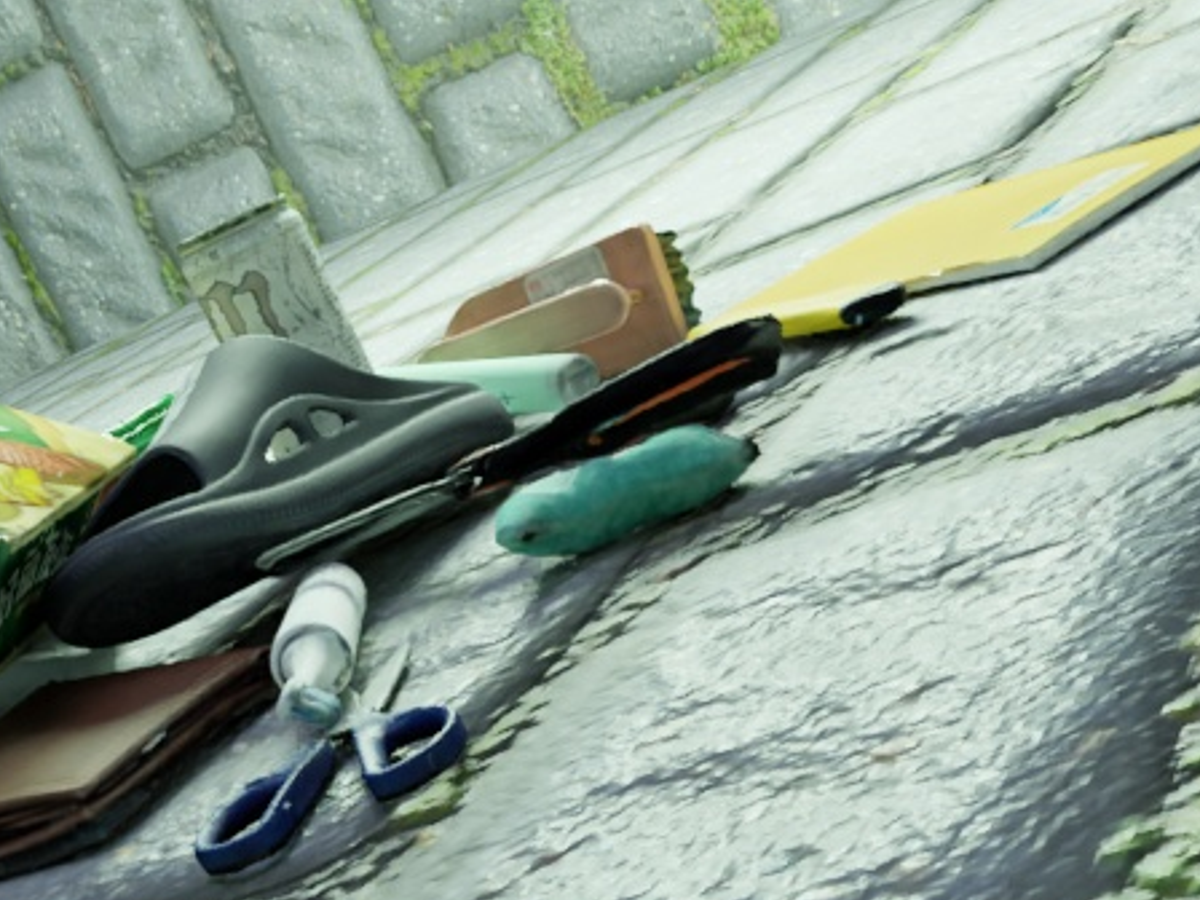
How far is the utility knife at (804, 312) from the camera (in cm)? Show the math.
Edges: (721, 323), (909, 292)
True span parallel to the image plane ~ 8.0 cm
Span in the image = sqrt((909 - 721)**2 + (323 - 292)**2) = 191 px
Focal length ~ 2460 px
Distance from the camera = focal length * true span / span in the image = 2460 * 8.0 / 191 = 103.0 cm
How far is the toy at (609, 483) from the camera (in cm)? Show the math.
Edges: (495, 541), (755, 446)
True span parallel to the image plane ~ 9.4 cm
Span in the image = sqrt((755 - 495)**2 + (541 - 446)**2) = 277 px
Distance from the camera = focal length * true span / span in the image = 2460 * 9.4 / 277 = 83.5 cm
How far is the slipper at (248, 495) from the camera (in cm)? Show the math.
Edges: (48, 632), (477, 388)
True span parallel to the image plane ~ 19.4 cm
Span in the image = sqrt((477 - 48)**2 + (632 - 388)**2) = 494 px
Distance from the camera = focal length * true span / span in the image = 2460 * 19.4 / 494 = 96.6 cm
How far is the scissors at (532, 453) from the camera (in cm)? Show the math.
Edges: (260, 556), (781, 347)
True span parallel to the image plane ~ 20.3 cm
Span in the image = sqrt((781 - 260)**2 + (556 - 347)**2) = 561 px
Distance from the camera = focal length * true span / span in the image = 2460 * 20.3 / 561 = 89.0 cm
